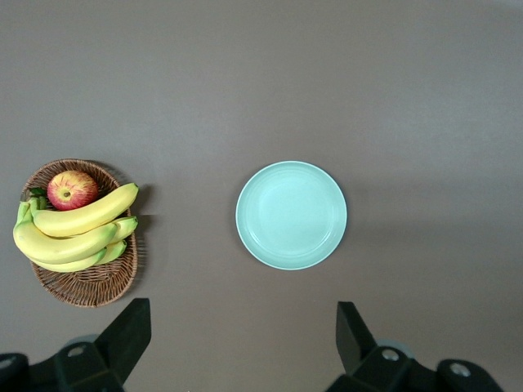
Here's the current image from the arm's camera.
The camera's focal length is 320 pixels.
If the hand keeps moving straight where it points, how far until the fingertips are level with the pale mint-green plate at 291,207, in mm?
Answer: 425
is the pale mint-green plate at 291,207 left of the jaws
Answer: no
